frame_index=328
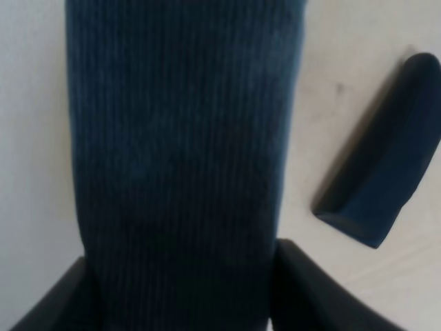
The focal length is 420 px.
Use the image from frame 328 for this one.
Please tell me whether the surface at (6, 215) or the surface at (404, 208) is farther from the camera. The surface at (404, 208) lies farther out.
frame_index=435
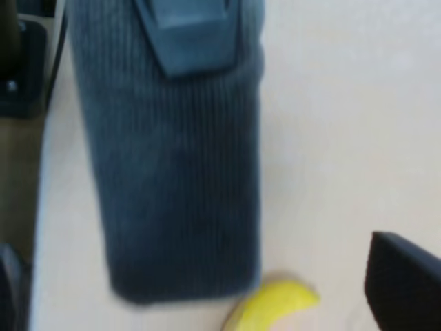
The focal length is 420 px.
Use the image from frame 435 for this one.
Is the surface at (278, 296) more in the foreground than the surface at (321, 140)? yep
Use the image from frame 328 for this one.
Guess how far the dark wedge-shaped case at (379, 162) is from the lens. That's 35.8 cm.
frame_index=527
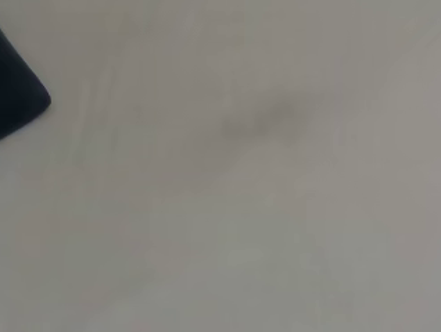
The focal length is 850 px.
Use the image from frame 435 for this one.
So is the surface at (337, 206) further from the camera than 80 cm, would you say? nope
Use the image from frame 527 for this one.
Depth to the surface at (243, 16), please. It's about 53.7 cm away.
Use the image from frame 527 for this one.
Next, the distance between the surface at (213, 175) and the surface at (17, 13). They're about 17.9 cm apart.
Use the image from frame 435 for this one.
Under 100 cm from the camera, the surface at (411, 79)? yep
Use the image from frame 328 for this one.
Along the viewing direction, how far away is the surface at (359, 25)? About 39.1 cm.
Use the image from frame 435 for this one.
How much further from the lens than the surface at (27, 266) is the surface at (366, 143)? Estimated 13.5 cm.
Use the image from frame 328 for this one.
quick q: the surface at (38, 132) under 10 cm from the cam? nope
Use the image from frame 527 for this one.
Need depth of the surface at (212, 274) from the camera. That's 41.9 cm.
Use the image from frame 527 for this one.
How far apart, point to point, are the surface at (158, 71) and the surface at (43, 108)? They're about 7.1 cm apart.
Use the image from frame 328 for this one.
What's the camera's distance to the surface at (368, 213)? Roughly 35.5 cm from the viewpoint.
